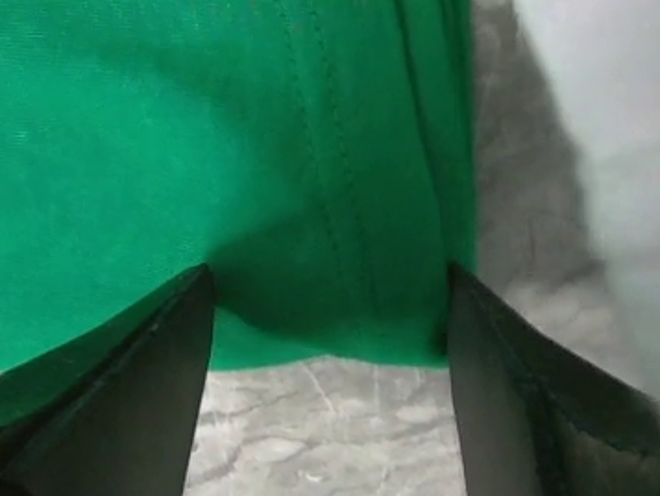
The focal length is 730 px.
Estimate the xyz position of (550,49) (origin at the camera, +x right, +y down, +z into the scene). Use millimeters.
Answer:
(40, -36, 129)

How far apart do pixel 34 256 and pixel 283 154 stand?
6.5cm

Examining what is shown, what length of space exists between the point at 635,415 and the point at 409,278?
0.252ft

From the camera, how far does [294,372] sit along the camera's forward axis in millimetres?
176

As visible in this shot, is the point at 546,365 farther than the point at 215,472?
No

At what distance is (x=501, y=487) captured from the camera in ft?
0.314

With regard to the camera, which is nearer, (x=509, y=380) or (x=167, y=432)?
(x=509, y=380)

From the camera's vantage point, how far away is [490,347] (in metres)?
0.103

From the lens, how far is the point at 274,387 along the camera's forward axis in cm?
17.9

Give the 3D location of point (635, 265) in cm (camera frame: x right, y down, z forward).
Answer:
(6.3, 0.4, 14.9)

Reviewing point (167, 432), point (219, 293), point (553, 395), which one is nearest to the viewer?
point (553, 395)

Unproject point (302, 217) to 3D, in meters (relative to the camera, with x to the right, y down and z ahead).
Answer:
(-0.005, -0.006, 0.147)

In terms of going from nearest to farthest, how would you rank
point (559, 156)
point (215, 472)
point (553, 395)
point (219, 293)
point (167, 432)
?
point (553, 395) → point (167, 432) → point (559, 156) → point (219, 293) → point (215, 472)

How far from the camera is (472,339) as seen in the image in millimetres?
119

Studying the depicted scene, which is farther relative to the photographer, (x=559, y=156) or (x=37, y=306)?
(x=37, y=306)

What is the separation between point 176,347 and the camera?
124 mm

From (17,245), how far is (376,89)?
0.291 ft

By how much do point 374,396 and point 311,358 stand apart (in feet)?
0.061

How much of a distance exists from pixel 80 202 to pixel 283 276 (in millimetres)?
46

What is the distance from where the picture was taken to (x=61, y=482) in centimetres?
7.9

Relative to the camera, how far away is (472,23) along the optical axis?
12.9cm

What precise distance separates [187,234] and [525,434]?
0.092 metres

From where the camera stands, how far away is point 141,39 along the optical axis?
13.3 centimetres
